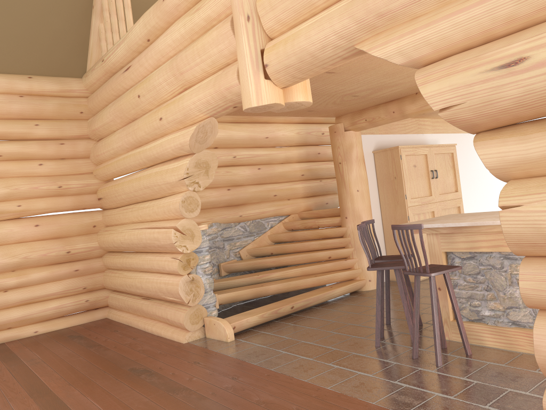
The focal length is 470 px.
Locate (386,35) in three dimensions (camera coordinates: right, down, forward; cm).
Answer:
(80, -120, 334)

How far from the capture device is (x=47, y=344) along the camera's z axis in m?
7.15

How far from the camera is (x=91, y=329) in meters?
7.81

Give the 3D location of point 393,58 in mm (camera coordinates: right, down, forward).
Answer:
(842, -1021, 3297)

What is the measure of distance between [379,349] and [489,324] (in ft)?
3.70

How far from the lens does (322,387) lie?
4185 millimetres

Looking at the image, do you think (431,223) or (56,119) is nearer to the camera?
(431,223)

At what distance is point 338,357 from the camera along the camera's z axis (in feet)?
16.1

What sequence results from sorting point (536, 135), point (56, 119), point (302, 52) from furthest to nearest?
point (56, 119) > point (302, 52) > point (536, 135)

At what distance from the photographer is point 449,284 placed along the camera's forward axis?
14.8 feet

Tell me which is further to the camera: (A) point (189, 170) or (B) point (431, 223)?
(A) point (189, 170)

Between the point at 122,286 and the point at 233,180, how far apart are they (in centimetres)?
259

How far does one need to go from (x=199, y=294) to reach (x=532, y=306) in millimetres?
4398

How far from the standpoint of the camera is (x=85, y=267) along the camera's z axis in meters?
8.44

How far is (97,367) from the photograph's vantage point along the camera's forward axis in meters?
5.64

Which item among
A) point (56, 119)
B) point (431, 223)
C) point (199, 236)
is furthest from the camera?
point (56, 119)

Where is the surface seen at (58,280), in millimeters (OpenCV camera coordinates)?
(-3724, 1313, 8226)

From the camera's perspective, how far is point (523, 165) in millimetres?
2720

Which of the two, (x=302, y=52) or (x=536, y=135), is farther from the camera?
(x=302, y=52)

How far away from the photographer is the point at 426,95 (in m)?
2.99

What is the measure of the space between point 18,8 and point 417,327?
7490 millimetres

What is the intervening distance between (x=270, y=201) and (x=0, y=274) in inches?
184

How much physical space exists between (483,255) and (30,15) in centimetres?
756
